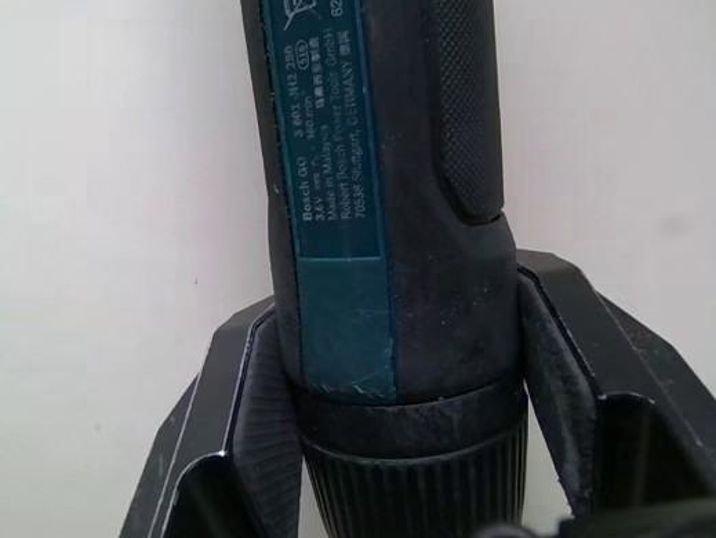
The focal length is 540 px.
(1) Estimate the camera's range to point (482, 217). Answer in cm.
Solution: 7.0 centimetres
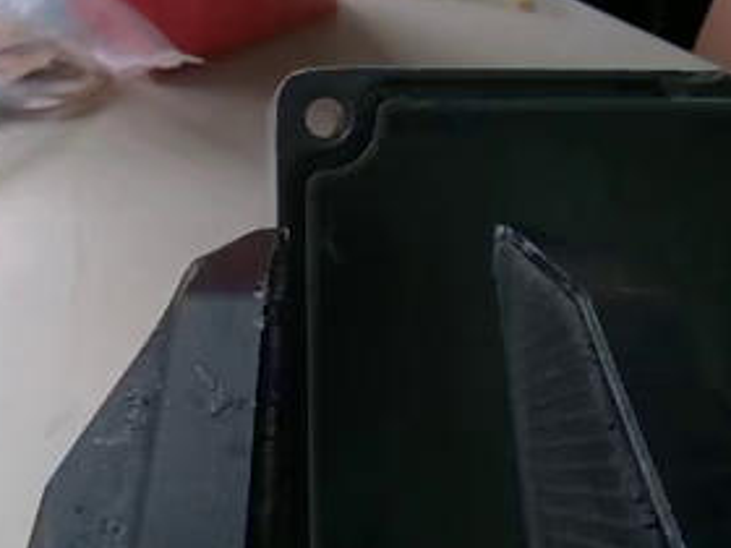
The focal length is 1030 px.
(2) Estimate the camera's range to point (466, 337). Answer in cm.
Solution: 10.8 centimetres
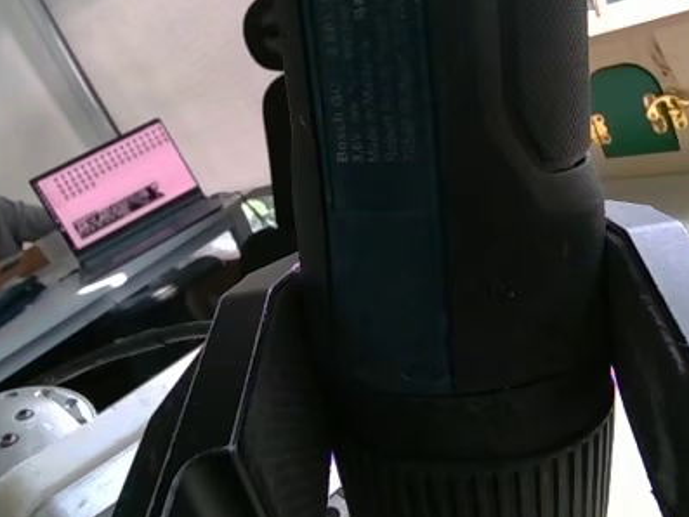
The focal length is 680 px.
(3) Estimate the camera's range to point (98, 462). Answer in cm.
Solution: 18.3 centimetres
